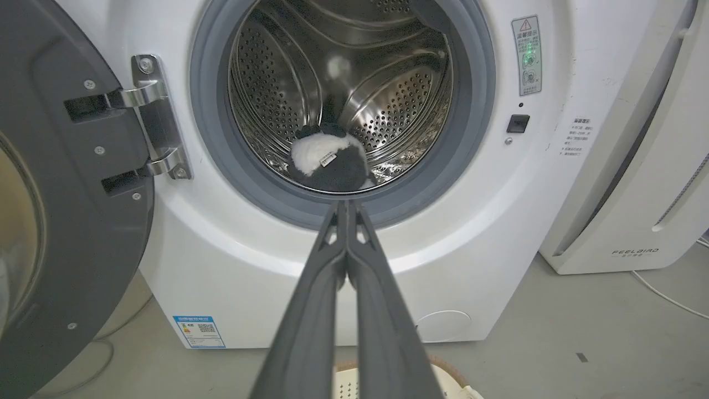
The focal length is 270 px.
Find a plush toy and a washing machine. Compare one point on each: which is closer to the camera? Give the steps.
Plush toy: at (328, 167), depth: about 45.7 cm
Washing machine: at (163, 90), depth: about 28.2 cm
Comparison: 28.2 < 45.7
Answer: washing machine
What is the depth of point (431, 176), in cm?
37.4
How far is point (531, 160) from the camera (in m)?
0.341
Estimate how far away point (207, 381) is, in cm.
50.8
